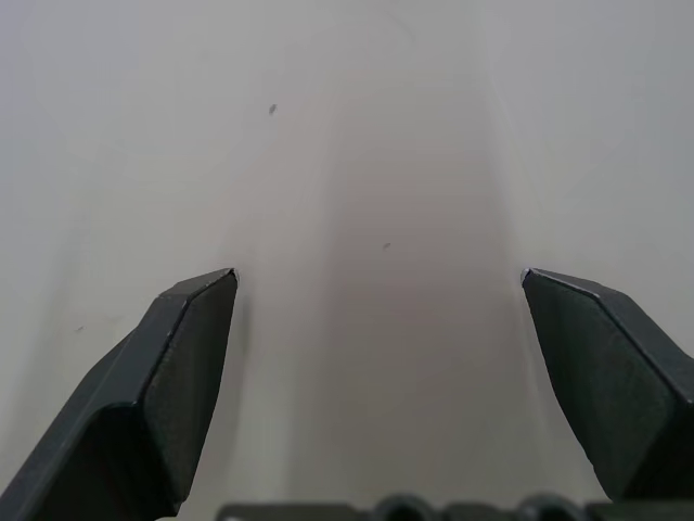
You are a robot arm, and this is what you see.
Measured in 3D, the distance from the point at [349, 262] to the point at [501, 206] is 4.3 centimeters.
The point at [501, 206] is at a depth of 11.4 centimeters.
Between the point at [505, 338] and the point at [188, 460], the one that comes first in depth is the point at [188, 460].
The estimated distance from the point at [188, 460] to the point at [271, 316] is 4.1 centimeters.
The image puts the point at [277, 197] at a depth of 11.6 centimeters.
